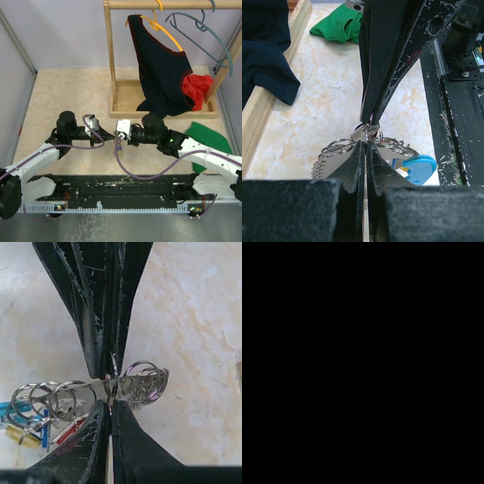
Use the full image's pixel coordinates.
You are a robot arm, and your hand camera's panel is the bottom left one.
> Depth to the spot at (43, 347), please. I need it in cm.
Roughly 33.4 cm.
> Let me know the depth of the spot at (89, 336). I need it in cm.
I'd say 14.6 cm.
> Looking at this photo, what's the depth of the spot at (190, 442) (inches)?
The spot at (190, 442) sits about 13.6 in away.
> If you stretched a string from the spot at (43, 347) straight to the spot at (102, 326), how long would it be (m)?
That's roughly 0.205 m.
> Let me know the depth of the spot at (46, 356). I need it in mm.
About 332 mm from the camera.
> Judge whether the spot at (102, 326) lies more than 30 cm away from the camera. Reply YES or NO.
NO
